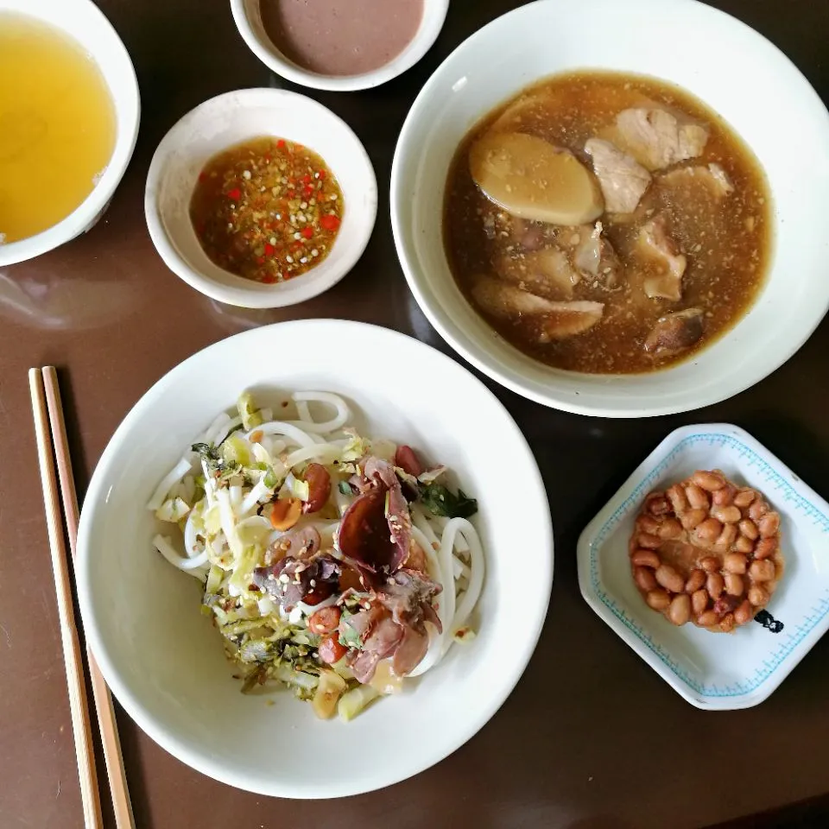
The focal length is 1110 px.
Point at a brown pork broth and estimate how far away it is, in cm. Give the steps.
Pixel: (667, 199)
Edge pixels: (446, 186), (768, 261)
Apparent size = √((768 - 446)² + (261 - 186)²) = 331 px
Physical size ≈ 12.7 cm
Distance = focal length × physical size / apparent size = 1110 × 12.7 / 331 = 42.6 cm
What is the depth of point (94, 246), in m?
0.45
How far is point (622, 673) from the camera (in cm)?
43.7
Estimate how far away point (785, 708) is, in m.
0.44
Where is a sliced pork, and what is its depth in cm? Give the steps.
Pixel: (659, 136)
Edge pixels: (616, 126), (705, 147)
Apparent size = √((705 - 616)² + (147 - 126)²) = 91 px
Physical size ≈ 3.6 cm
Distance = focal length × physical size / apparent size = 1110 × 3.6 / 91 = 43.9 cm
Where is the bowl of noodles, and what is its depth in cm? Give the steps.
Pixel: (313, 559)
Edge pixels: (140, 724), (485, 389)
Apparent size = √((485 - 140)² + (724 - 389)²) = 481 px
Physical size ≈ 17.3 cm
Distance = focal length × physical size / apparent size = 1110 × 17.3 / 481 = 39.9 cm
